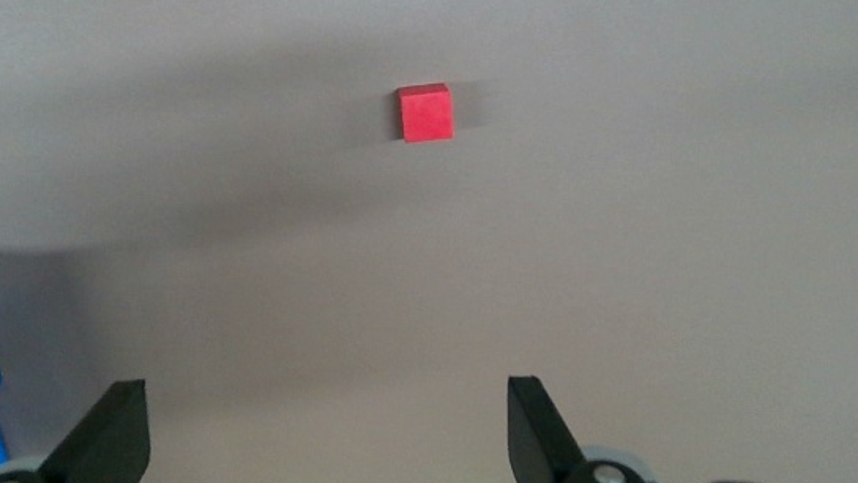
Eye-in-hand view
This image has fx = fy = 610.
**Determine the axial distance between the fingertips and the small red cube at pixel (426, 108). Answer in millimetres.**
282 millimetres

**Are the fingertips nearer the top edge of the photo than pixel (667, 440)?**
Yes

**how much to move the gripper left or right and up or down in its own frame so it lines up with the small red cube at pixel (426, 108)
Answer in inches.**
Right: 2.1 inches, up: 2.7 inches

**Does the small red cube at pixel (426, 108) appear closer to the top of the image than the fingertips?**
Yes

